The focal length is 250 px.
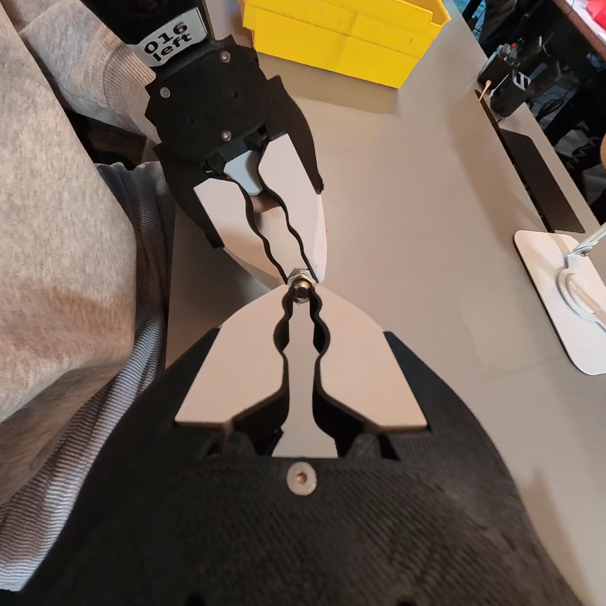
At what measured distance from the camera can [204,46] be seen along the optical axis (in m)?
0.143

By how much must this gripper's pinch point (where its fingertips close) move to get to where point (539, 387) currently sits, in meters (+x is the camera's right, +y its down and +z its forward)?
(0.283, 0.109, 0.159)

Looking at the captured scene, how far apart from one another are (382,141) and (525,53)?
0.473 m

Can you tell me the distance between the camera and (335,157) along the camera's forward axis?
0.351 meters

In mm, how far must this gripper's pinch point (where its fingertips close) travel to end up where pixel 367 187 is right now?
267

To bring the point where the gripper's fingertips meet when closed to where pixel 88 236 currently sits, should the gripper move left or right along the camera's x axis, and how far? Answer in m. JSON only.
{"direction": "left", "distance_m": 0.162}

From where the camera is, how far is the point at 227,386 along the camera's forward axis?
0.241ft

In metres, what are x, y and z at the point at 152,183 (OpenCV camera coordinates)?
(-0.193, -0.153, 0.326)

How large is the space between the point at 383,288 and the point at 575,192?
22.42 inches

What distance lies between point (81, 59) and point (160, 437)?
298 millimetres

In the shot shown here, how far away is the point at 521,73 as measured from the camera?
54.4cm

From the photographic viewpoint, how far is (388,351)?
0.087 meters

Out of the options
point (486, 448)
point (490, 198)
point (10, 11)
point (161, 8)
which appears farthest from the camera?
point (490, 198)

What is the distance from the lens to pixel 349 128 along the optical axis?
385mm

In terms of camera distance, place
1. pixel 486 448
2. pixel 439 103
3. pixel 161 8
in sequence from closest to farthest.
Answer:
pixel 486 448
pixel 161 8
pixel 439 103

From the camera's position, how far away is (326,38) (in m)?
0.375

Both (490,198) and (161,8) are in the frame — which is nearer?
(161,8)

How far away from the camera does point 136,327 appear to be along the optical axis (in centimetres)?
27.4

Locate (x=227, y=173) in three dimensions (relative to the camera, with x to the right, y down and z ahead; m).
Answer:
(-0.052, -0.090, 0.176)

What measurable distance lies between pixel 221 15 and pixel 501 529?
0.616 m

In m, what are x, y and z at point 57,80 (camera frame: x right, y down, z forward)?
(-0.206, -0.187, 0.213)

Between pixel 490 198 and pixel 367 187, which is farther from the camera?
pixel 490 198

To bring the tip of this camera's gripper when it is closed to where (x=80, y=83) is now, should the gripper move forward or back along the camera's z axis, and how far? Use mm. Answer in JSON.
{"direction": "forward", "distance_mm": 64}

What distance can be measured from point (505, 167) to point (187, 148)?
1.893 feet

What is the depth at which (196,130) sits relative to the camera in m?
0.152

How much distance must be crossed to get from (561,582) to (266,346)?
0.258ft

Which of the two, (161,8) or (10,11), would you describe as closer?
(161,8)
